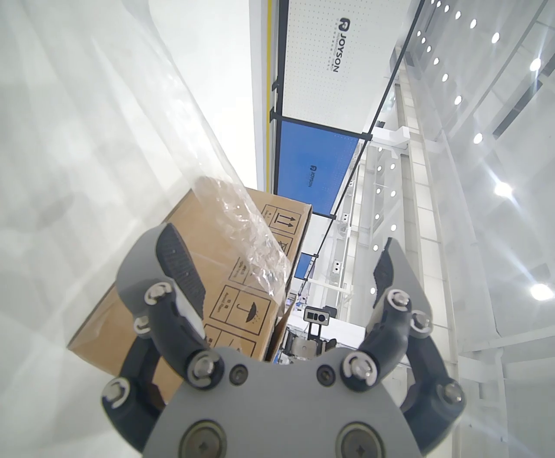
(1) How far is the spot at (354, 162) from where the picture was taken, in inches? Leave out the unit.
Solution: 101.1
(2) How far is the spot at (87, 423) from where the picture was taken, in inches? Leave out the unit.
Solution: 7.8
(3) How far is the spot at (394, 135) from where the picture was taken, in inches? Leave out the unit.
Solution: 234.9
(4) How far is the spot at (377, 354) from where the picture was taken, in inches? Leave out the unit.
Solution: 2.4
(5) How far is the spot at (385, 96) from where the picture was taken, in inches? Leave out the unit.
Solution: 77.1
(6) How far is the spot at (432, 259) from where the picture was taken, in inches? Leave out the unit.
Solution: 204.4
